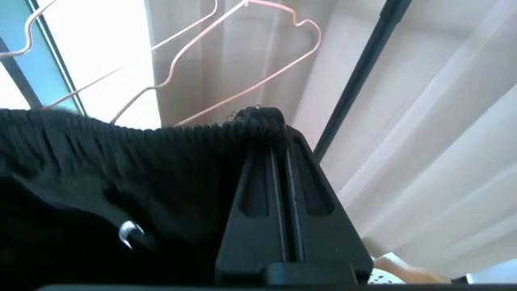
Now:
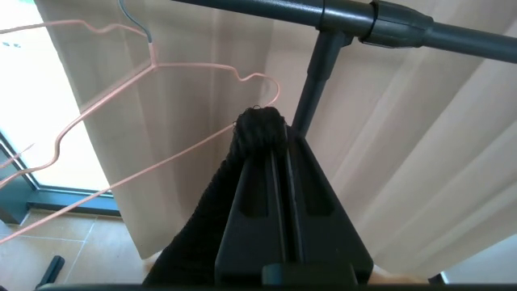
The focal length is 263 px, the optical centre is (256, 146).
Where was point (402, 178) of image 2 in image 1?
[444, 163]
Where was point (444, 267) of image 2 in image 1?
[473, 269]
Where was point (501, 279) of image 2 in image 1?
out of view
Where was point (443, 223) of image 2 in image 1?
[480, 220]
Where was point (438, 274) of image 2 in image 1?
[463, 276]
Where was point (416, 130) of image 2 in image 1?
[468, 112]
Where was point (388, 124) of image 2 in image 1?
[439, 102]
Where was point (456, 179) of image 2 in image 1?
[504, 172]
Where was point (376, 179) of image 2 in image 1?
[416, 161]
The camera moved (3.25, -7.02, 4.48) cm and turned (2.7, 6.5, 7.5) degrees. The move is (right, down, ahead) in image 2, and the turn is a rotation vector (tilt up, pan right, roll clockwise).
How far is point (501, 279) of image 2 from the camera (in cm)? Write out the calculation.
In image 1: out of view, so can't triangulate
Depth ≈ 98.7 cm
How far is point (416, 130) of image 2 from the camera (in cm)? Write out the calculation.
In image 1: (468, 112)
Lens distortion: small
With the camera's turn undone = (468, 112) rotated by (-2.7, -6.5, -7.5) degrees = (417, 103)
Parallax in y = 103 − 130 = -27 px
Pixels from centre = 103 − 146 = -43 px
Depth = (focal length × move down − pixels from centre × move ahead) ÷ parallax = (263 × (-7.02) − (-43) × 4.48) ÷ (-27) = (-1846.26 − (-192.64)) ÷ (-27) = -1653.62 ÷ (-27) = 61.2 cm
